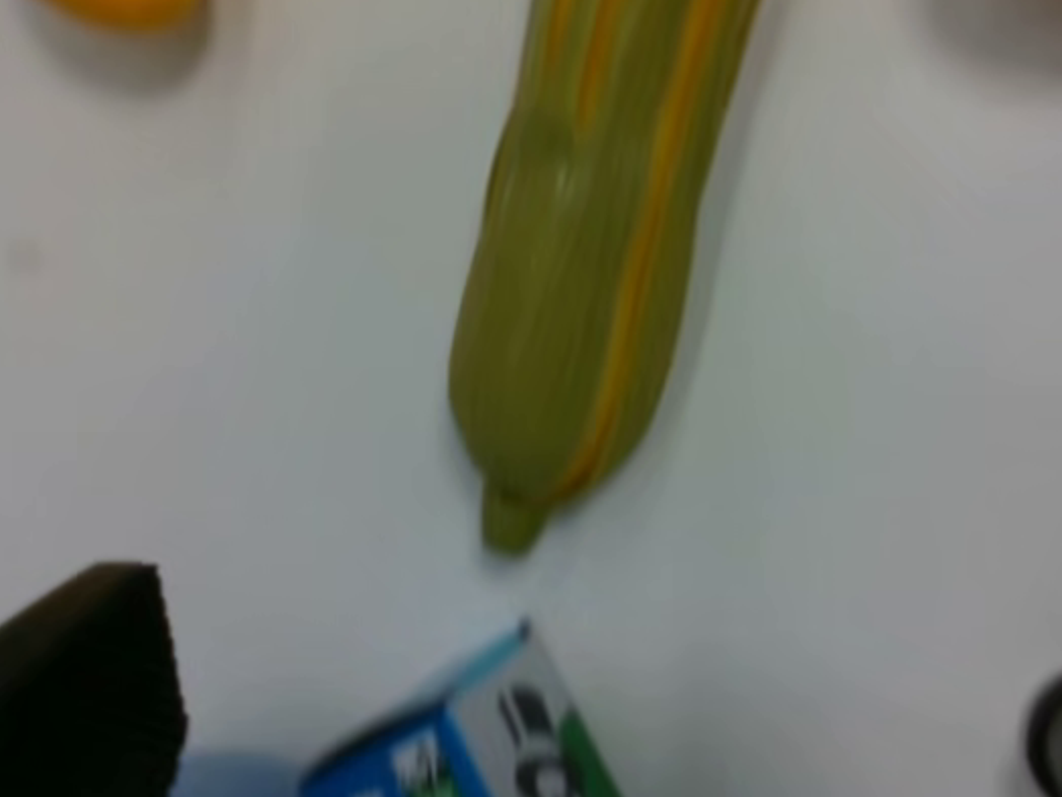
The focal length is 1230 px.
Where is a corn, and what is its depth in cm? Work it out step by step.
Pixel: (596, 236)
Edge pixels: (497, 151), (699, 211)
Size in the image = sqrt((699 - 497)^2 + (211 - 151)^2) = 211 px
True size: about 4.4 cm
Depth = focal length * true size / size in the image = 1230 * 4.4 / 211 = 25.6 cm
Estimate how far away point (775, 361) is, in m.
0.272
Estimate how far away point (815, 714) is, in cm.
27.1
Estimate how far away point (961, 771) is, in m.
0.262
